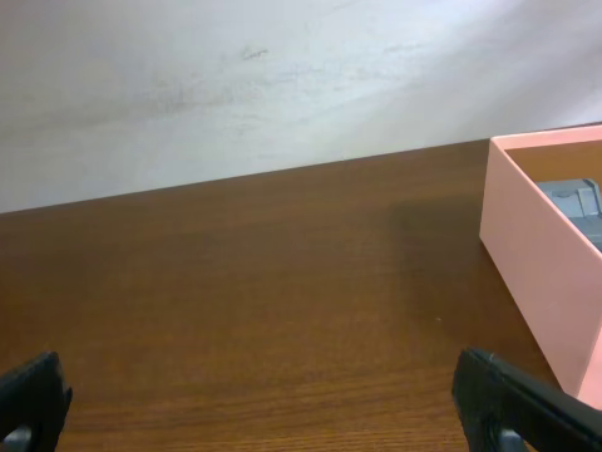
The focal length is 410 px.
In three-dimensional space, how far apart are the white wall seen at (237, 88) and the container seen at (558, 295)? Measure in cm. Roughly 45.0 centimetres.
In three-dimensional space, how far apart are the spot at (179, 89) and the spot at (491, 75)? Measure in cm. Roughly 42.6 centimetres.
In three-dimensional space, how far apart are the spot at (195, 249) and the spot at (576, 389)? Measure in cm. Roughly 36.0 centimetres.
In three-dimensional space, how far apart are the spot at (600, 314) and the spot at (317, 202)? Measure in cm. Roughly 33.0 centimetres.
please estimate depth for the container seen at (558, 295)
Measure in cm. About 26.9 centimetres from the camera.
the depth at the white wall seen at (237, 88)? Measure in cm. It's 56.0 centimetres away.
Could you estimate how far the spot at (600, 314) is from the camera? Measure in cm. Estimated at 22.9 centimetres.
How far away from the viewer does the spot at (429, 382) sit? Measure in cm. 28.2 centimetres from the camera.
